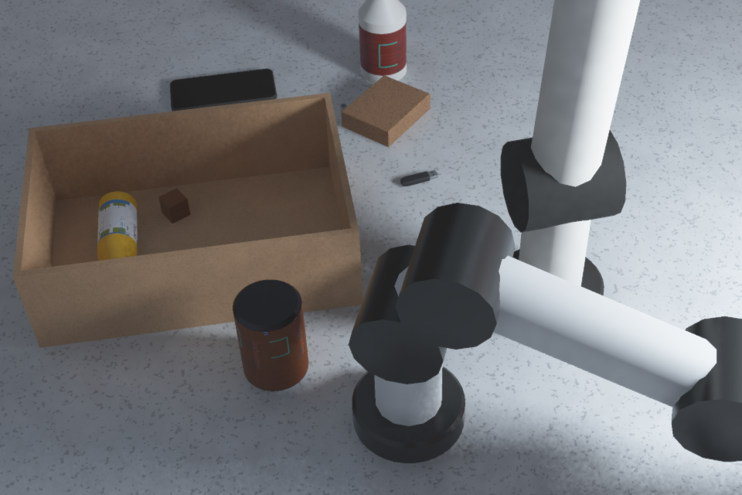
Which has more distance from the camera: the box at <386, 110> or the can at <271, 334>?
box
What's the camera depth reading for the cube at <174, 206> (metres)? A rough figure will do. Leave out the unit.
1.4
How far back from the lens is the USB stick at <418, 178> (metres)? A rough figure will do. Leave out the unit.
1.5
